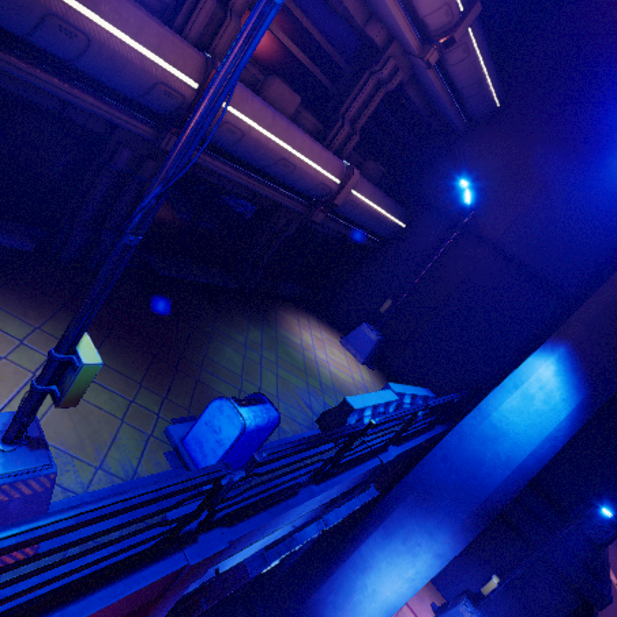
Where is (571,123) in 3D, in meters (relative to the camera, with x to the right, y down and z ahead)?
(7.59, -5.46, 12.86)

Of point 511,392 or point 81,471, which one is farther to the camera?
point 511,392

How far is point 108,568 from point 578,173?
47.9ft

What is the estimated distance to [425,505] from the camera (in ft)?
30.4

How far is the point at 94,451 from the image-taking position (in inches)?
212

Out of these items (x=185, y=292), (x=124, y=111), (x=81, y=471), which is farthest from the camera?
(x=185, y=292)

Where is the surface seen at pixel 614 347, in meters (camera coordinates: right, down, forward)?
(6.46, 0.76, 9.98)

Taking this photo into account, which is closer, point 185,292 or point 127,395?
point 127,395

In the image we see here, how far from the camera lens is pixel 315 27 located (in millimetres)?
8768

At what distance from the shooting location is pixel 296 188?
34.3 ft

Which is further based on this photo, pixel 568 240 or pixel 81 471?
pixel 568 240

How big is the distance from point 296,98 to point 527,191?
798 centimetres

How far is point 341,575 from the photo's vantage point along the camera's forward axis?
9.97 meters

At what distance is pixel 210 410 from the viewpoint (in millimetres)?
6072

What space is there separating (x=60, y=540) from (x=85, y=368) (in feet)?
7.06

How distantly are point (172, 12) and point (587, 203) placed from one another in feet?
41.3

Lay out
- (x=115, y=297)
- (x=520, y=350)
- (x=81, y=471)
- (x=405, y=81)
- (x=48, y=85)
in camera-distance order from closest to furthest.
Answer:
(x=81, y=471) < (x=48, y=85) < (x=115, y=297) < (x=405, y=81) < (x=520, y=350)

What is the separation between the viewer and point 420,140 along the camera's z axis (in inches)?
572

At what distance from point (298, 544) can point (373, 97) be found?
9997 mm

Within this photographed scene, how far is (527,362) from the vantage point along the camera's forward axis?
33.9ft

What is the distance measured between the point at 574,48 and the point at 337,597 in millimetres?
15903

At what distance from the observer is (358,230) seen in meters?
14.1

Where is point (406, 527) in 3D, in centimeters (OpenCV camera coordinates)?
(189, 428, 933)
